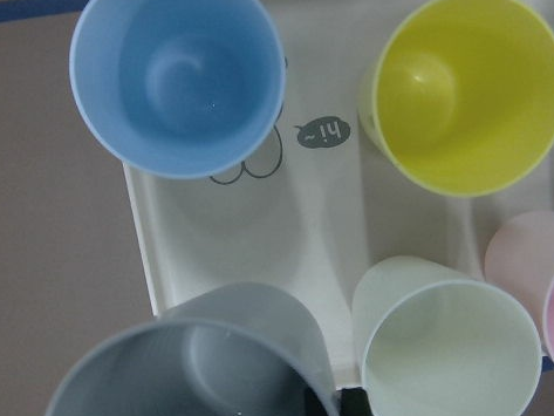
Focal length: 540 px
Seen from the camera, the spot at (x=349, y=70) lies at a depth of 11.1 inches.
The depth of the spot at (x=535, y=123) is 8.5 inches.
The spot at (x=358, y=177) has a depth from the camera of 11.5 inches.
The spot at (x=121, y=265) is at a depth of 11.6 inches.
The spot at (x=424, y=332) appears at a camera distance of 11.7 inches.
